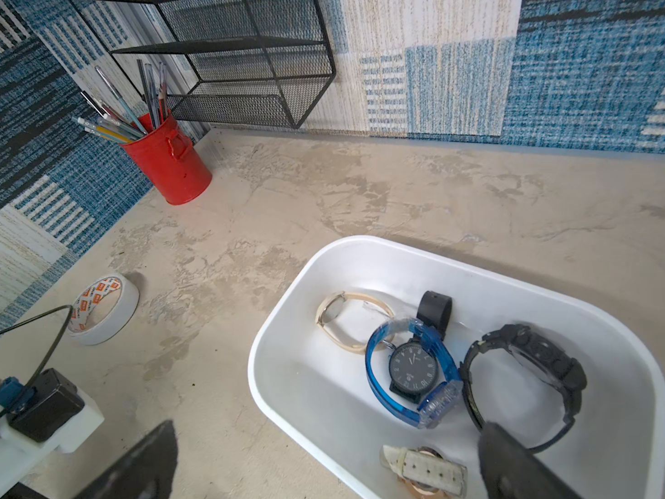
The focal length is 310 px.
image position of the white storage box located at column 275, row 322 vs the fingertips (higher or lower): higher
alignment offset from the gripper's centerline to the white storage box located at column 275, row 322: 0.05 m to the left, 0.07 m down
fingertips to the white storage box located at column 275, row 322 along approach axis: 0.16 m
